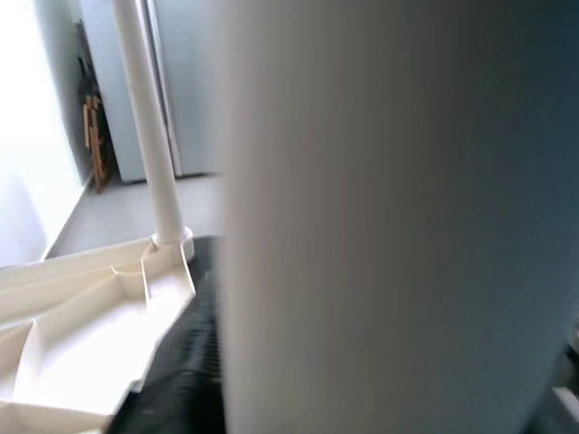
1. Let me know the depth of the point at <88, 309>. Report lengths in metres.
0.408 m
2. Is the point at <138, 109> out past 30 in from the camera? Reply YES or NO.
NO
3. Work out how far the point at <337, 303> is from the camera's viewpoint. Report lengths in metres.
0.057 m
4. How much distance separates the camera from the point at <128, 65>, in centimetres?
39.7 cm
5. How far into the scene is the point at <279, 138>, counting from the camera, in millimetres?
54 mm
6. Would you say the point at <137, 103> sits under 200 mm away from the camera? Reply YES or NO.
NO
